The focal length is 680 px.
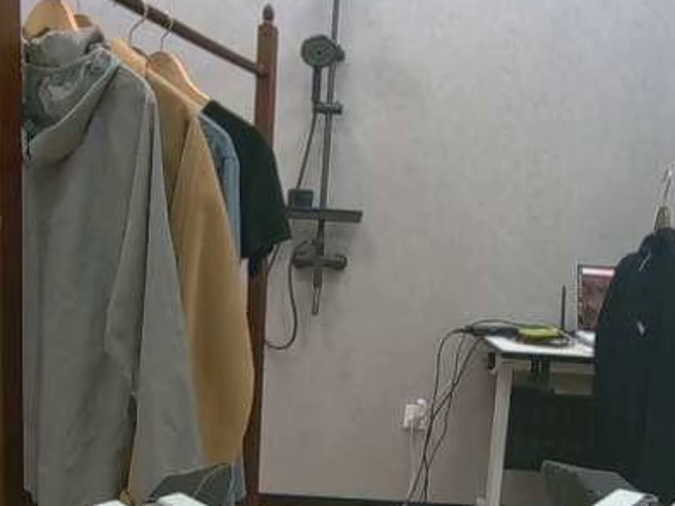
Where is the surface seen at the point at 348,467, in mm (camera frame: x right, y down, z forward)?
(41, 797, 2468)

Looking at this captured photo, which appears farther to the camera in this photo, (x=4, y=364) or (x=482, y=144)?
(x=482, y=144)

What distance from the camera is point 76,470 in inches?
35.93

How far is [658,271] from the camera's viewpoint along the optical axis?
142.5cm

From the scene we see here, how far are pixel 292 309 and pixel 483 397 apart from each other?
76.4 cm

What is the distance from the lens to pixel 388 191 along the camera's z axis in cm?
244.9

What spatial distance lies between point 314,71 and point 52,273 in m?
1.550

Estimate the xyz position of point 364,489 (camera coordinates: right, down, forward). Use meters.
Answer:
(0.099, 0.884, 2.470)

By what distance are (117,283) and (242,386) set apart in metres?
0.225

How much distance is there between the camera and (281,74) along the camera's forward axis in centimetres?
244.7

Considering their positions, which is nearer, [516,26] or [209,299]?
[209,299]

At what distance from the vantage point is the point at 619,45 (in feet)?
7.991

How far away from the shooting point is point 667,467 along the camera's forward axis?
4.449 feet

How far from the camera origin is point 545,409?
86.98 inches

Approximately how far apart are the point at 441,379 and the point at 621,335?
3.318 ft

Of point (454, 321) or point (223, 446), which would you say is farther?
point (454, 321)

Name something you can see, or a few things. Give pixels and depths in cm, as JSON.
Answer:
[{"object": "garment", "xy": [643, 354], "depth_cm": 141.4}]

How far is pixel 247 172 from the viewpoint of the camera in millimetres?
1163
